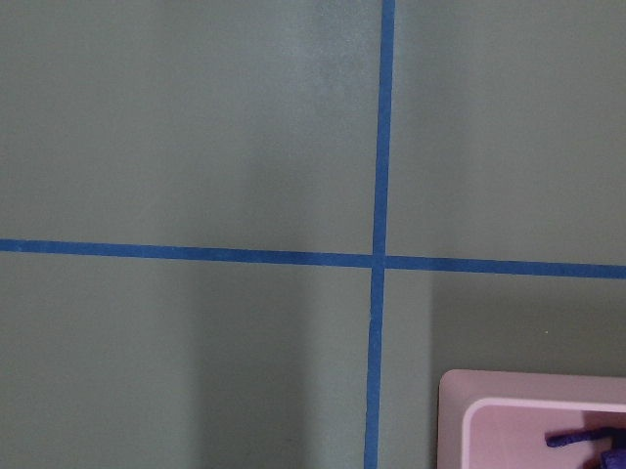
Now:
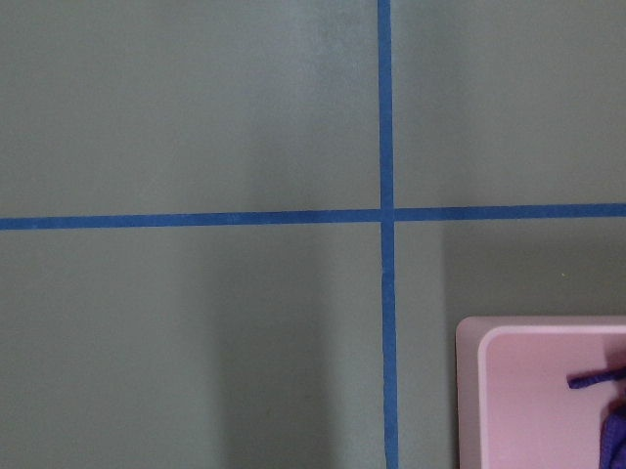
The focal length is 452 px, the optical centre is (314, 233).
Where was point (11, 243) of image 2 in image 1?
out of view
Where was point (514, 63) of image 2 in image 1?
[511, 121]
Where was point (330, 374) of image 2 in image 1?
[311, 418]
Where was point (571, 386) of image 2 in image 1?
[549, 444]
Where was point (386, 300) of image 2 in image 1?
[372, 347]
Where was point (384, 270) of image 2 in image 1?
[372, 316]
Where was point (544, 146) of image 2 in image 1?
[535, 204]
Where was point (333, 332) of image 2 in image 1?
[317, 376]
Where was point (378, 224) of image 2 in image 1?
[368, 270]
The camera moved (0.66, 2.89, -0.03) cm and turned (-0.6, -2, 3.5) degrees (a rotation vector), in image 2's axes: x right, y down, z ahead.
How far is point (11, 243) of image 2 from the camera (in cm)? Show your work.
In image 1: out of view, so can't triangulate
Depth ≈ 37.9 cm
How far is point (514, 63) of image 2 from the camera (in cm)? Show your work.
In image 1: (511, 121)
Lens distortion: small
Corrected for the turn = (511, 121) rotated by (0.6, 2, -3.5) degrees = (523, 102)
Parallax in y = 102 - 63 = 39 px
Pixels from centre = 102 - 233 = -131 px
Depth = (focal length × move down - pixels from centre × move ahead) / parallax = (452 × 2.89 - (-131) × (-0.03)) / 39 = (1306.28 - 3.93) / 39 = 1302.35 / 39 = 33.4 cm
